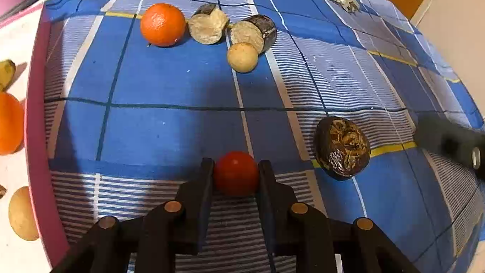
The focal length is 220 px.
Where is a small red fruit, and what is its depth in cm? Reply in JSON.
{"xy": [235, 174], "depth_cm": 10.6}
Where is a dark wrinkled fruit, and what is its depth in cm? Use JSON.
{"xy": [341, 145], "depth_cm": 13.2}
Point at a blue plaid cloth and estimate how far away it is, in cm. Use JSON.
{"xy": [134, 114], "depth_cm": 13.3}
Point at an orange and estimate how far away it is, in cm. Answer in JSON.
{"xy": [162, 25], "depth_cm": 15.6}
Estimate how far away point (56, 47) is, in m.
0.142
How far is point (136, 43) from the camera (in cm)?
17.1
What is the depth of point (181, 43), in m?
0.186
